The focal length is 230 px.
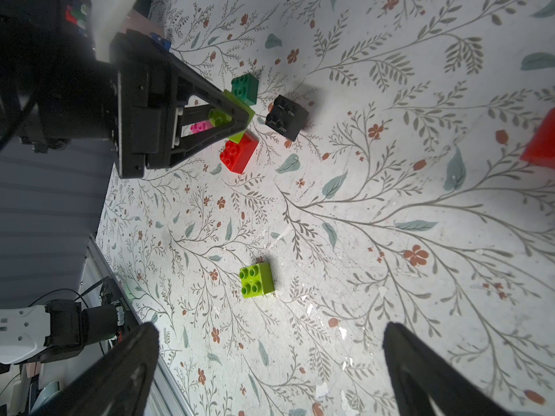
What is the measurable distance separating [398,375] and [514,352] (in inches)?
5.09

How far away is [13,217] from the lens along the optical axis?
0.54 metres

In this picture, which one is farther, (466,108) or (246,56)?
(246,56)

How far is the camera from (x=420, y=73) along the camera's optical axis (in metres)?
0.20

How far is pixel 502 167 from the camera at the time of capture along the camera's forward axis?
0.17 m

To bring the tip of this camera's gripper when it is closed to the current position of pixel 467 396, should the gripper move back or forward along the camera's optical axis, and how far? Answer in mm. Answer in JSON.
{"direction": "back", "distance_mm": 36}

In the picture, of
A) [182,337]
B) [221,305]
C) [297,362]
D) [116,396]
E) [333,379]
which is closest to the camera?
[116,396]

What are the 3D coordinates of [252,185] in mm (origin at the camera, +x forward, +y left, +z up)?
(305, 33, 27)

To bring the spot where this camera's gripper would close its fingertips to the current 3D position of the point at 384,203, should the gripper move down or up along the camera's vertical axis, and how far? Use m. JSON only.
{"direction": "up", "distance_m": 0.053}

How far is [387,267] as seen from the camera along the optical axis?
0.20 meters

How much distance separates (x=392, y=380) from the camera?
0.09m

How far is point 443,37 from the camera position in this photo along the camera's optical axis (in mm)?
192

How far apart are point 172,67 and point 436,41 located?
210 millimetres

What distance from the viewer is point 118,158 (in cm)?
15.5

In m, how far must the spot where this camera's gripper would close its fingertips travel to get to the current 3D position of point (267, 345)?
0.20

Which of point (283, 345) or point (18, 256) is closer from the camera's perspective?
point (283, 345)

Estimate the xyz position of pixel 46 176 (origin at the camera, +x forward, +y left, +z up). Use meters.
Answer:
(0.556, 0.563, 0.071)

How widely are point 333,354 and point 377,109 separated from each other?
0.22 meters

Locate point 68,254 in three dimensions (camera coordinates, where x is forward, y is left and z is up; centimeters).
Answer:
(64.5, 58.6, -12.1)

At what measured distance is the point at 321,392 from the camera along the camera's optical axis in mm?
226

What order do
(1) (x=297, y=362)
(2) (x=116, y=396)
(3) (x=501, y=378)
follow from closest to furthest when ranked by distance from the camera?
(2) (x=116, y=396) < (3) (x=501, y=378) < (1) (x=297, y=362)

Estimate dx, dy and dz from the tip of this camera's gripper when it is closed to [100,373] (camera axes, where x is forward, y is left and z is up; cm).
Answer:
(-2.8, 5.0, 0.4)

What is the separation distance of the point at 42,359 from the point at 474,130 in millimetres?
638

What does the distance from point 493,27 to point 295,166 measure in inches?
7.34

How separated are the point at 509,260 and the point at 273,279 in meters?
0.20

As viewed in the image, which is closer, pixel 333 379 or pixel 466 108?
pixel 466 108

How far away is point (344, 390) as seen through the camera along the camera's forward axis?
0.21 m
